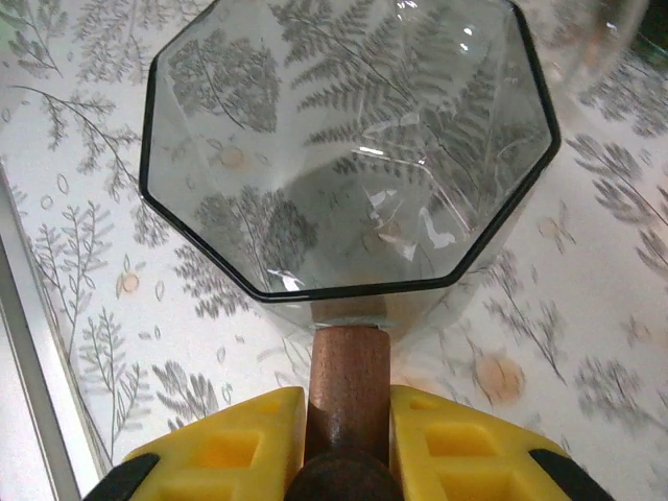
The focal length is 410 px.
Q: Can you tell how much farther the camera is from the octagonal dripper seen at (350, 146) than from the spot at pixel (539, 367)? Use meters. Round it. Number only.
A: 0.03
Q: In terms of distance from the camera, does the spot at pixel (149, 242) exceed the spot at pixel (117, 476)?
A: Yes
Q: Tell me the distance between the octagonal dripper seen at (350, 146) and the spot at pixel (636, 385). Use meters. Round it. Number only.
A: 0.15
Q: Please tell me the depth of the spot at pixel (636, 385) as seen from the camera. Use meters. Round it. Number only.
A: 0.15
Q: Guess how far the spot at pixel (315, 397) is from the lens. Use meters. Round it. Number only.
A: 0.08
